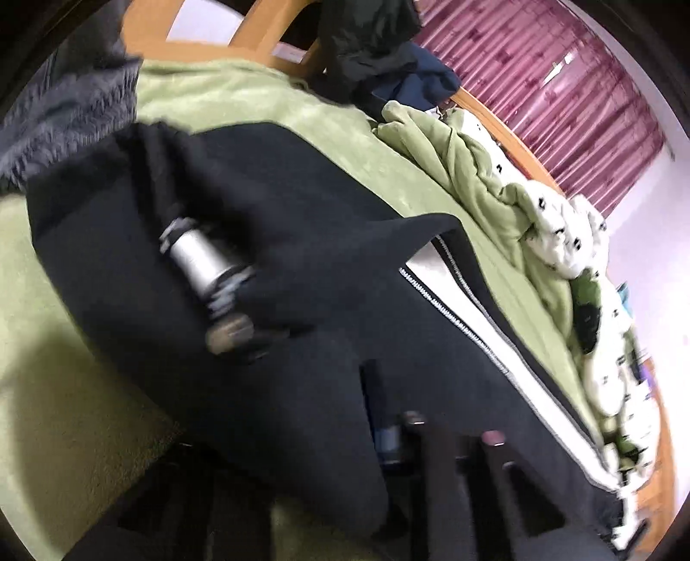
depth from camera for the spot at pixel <274, 185>
[cm] Number only. 15.2
Please verify whether the lens is less than 5.7 centimeters from the spot at pixel <255, 343>. no
Let me know the depth of the spot at pixel <263, 123>. [cm] Number only. 19.0
Could you estimate how far the spot at pixel <162, 292> is from the camera in cm? Number only. 8.4
